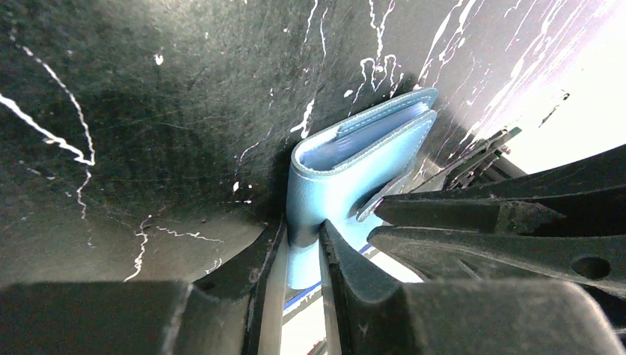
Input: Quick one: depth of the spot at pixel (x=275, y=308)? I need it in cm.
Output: 10.5 cm.
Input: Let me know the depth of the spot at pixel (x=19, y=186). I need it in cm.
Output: 6.0 cm, roughly.
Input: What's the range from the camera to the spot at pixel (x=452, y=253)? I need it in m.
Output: Somewhere near 0.137 m.
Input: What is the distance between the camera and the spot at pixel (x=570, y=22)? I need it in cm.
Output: 25.5 cm.
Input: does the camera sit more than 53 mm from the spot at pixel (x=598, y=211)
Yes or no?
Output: Yes
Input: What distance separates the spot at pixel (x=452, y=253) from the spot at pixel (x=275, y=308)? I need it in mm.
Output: Close to 79 mm.
